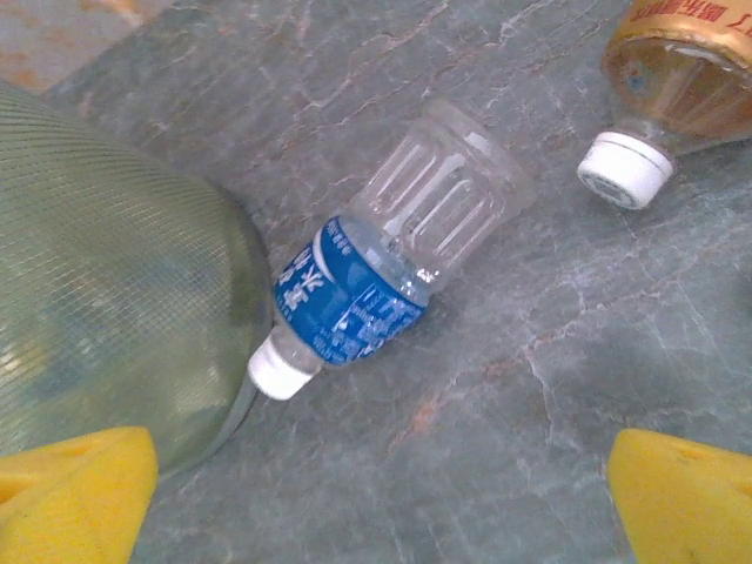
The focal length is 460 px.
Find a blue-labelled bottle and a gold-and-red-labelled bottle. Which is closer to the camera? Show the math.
Blue-labelled bottle: pixel (358, 284), depth ≈ 19.2 cm
Gold-and-red-labelled bottle: pixel (677, 58), depth ≈ 15.4 cm
Comparison: 15.4 < 19.2
Closer to the camera: gold-and-red-labelled bottle
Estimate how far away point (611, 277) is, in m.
0.206
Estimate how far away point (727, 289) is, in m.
0.187
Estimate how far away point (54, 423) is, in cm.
16.6
